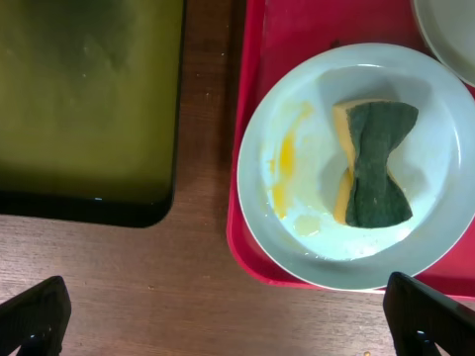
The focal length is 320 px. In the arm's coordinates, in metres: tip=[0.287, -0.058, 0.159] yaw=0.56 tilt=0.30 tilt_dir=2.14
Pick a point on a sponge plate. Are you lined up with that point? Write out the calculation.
Sponge plate: pixel (447, 148)
Where the gripper would land: (228, 189)
Offset right in the image: about 0.173 m
Offset up in the image: about 0.035 m
Image right, in the arm's axes = (cos(yaw), sin(yaw)) = (cos(0.56), sin(0.56)) = (0.847, 0.531)
Image up, in the arm's axes = (-sin(yaw), cos(yaw)) = (-0.531, 0.847)
Move = offset right * image right + offset up * image up = 0.173 * (0.847, 0.531) + 0.035 * (-0.531, 0.847) = (0.128, 0.122) m
New position = tip + move = (0.287, -0.058) + (0.128, 0.122) = (0.415, 0.064) m
Distance to move = sqrt(0.128^2 + 0.122^2) = 0.177 m
Lined up (within 0.02 m)? 0.177 >= 0.02, so no
